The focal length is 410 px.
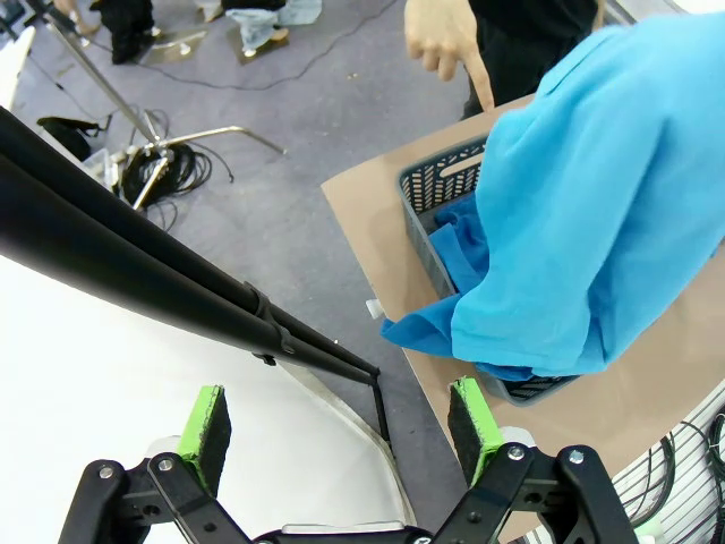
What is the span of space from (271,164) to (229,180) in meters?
0.20

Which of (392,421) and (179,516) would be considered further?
(392,421)

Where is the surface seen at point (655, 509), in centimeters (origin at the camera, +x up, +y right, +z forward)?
(-42.7, 53.6, 51.5)

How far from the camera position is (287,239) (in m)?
1.58

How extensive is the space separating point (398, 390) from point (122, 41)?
98.27 inches

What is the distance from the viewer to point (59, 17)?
77.1cm

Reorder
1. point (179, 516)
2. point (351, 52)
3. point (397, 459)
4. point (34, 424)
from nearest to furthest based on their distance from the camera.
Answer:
point (179, 516) < point (34, 424) < point (397, 459) < point (351, 52)

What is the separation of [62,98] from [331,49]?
75.08 inches

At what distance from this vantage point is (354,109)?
173.0 centimetres

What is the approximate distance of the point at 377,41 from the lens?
185.4 cm

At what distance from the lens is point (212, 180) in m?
1.71

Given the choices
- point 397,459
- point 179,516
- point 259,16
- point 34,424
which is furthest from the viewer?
point 259,16

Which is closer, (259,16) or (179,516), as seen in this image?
(179,516)

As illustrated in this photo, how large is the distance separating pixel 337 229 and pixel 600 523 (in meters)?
1.52

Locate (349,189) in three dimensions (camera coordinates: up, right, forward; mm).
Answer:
(128, -17, 613)

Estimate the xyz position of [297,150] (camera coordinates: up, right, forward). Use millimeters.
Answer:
(533, -272, 1698)

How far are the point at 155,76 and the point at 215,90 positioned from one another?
498 millimetres

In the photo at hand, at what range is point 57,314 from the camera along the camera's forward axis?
0.49 meters

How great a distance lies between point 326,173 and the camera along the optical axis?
164.5 cm

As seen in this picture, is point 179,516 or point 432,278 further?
point 432,278

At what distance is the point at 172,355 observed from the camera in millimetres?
740

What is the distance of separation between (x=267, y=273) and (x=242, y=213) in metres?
0.29

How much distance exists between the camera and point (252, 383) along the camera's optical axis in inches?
37.65
